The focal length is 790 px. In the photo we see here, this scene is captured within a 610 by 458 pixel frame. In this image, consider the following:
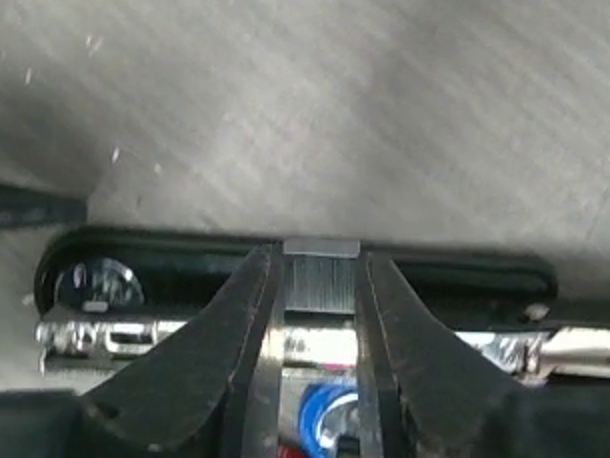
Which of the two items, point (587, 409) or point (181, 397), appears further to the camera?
point (181, 397)

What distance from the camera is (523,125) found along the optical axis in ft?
0.714

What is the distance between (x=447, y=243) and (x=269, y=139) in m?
0.061

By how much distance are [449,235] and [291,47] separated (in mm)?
71

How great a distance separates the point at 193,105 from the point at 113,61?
0.027 meters

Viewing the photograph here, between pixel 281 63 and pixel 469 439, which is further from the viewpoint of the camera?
pixel 281 63

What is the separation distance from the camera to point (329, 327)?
8.90 inches

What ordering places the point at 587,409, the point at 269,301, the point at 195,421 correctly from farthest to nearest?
the point at 269,301 → the point at 195,421 → the point at 587,409

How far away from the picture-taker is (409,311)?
10.9 cm

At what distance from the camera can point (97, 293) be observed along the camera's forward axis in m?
0.243

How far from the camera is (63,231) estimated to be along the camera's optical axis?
248 millimetres

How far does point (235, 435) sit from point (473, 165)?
16.6 cm

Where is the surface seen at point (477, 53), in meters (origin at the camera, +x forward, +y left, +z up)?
(0.213, -0.048, 0.049)

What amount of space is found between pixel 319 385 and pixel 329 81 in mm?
93

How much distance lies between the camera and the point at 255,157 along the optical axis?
0.762ft

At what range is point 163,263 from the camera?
0.782 feet

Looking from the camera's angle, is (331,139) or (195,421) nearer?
(195,421)

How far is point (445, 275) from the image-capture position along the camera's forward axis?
0.752ft

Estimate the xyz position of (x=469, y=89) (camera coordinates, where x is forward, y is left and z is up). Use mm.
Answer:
(217, -46, 39)

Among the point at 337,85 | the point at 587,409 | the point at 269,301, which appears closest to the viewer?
the point at 587,409

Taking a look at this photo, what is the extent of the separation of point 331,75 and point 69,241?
9.6cm

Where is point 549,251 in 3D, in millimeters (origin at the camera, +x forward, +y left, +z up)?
(228, -71, -6)

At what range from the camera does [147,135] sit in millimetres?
235
